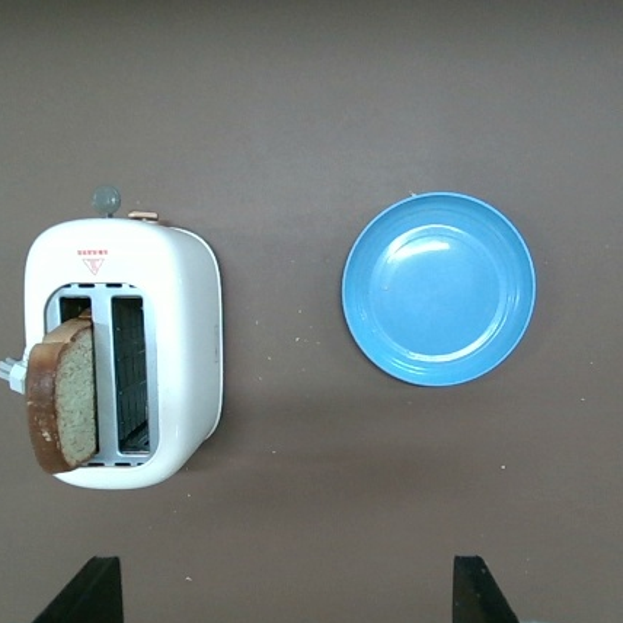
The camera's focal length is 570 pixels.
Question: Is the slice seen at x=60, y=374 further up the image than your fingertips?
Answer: yes

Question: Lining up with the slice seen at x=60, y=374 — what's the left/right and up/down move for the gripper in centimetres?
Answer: left by 17.4 centimeters / up by 2.9 centimeters

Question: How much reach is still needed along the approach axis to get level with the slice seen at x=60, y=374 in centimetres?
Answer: approx. 22.8 centimeters

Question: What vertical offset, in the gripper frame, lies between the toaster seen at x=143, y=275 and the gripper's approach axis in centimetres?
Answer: up by 10.0 centimeters

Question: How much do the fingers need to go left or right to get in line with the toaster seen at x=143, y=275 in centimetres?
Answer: left by 13.2 centimeters

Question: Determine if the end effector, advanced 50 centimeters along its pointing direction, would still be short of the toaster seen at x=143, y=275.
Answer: no

